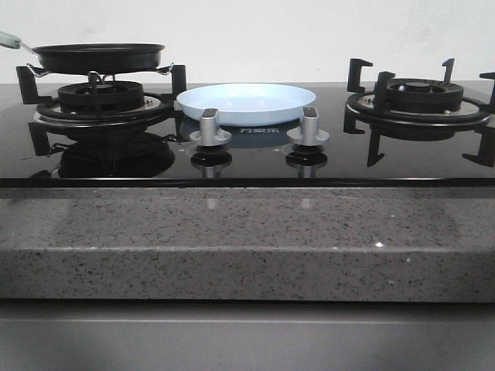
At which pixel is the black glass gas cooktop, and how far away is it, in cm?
(179, 148), 84.3 cm
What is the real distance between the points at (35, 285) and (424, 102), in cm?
45.1
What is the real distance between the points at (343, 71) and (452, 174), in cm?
34.1
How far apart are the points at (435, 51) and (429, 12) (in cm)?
7.4
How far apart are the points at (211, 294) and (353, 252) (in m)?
0.095
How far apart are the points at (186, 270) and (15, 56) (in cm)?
76.8
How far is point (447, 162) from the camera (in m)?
0.839
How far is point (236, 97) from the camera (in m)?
0.591
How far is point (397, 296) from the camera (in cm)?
24.5
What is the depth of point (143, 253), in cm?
23.6
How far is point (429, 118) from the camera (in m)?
0.444
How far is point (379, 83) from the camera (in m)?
0.448
